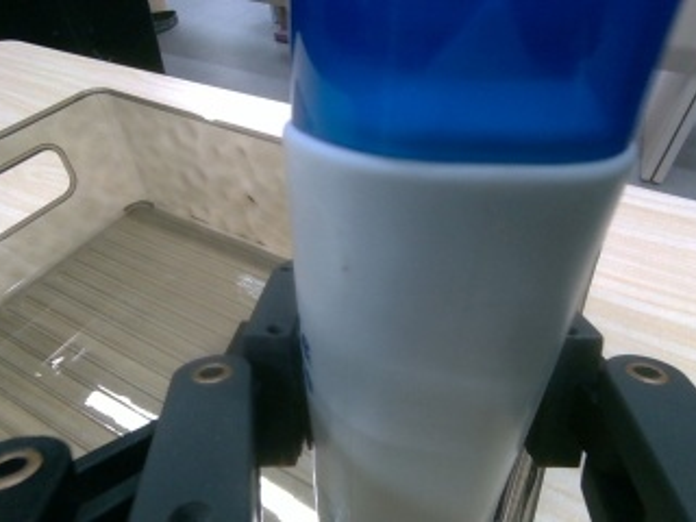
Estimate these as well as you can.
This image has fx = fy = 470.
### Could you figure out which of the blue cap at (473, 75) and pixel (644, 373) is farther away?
Pixel (644, 373).

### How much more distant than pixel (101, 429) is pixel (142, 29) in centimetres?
That's about 89.6 centimetres.

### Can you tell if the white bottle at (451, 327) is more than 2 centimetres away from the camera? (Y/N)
Y.

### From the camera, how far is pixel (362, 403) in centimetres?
Approximately 6.6 centimetres.

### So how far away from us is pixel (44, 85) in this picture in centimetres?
Maybe 43.1 centimetres.

